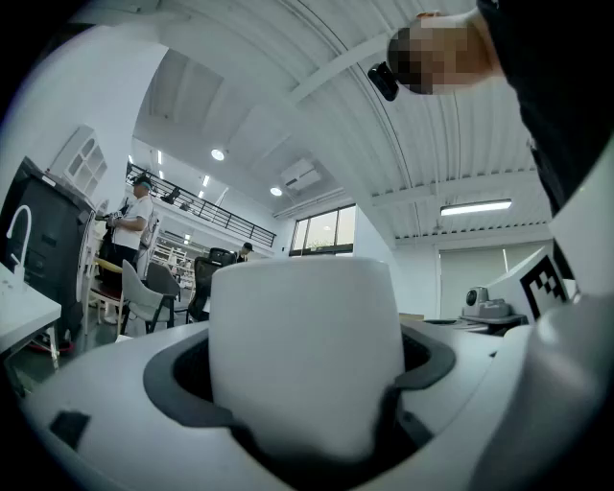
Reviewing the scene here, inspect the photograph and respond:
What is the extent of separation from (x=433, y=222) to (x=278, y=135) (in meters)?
5.096

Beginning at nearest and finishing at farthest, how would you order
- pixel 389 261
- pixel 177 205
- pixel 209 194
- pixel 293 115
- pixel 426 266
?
pixel 293 115 < pixel 426 266 < pixel 389 261 < pixel 177 205 < pixel 209 194

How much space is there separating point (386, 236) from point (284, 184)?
194.70 inches

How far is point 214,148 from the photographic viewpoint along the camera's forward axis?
4.576 metres

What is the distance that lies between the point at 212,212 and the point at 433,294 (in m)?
8.051

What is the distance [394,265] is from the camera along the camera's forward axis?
3.406 meters

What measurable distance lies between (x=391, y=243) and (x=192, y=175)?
7.853m

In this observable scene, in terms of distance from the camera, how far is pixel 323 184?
5792 millimetres

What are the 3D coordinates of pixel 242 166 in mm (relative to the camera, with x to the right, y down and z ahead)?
(-2867, -3461, 5454)

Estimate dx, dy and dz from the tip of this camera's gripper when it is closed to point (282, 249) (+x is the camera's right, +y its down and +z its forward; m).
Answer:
(-1.236, 0.096, 6.558)

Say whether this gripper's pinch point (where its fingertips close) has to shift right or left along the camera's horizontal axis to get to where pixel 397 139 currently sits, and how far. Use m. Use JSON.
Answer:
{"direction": "right", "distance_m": 0.968}

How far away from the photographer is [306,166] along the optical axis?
4950mm

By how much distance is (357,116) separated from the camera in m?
1.130

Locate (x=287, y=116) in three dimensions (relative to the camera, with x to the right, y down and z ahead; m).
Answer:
(-0.199, -1.202, 1.063)

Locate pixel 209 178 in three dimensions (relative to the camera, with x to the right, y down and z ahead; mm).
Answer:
(-4421, -3028, 5379)

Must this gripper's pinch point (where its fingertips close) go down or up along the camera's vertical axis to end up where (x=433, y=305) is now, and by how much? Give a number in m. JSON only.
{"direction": "down", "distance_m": 1.252}

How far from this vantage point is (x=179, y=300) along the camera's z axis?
2.359 meters

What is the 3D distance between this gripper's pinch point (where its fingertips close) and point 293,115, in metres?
1.571

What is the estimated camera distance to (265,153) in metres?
4.855

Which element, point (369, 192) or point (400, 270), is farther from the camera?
point (400, 270)

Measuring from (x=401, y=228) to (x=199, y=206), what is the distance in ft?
23.634

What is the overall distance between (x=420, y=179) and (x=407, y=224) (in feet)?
4.551

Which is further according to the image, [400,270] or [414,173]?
[400,270]

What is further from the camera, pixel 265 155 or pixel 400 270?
pixel 265 155

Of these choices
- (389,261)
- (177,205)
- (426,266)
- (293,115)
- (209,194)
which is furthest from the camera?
(209,194)

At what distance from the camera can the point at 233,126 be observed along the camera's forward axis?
3786mm

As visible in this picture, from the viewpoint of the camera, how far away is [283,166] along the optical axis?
5305 mm
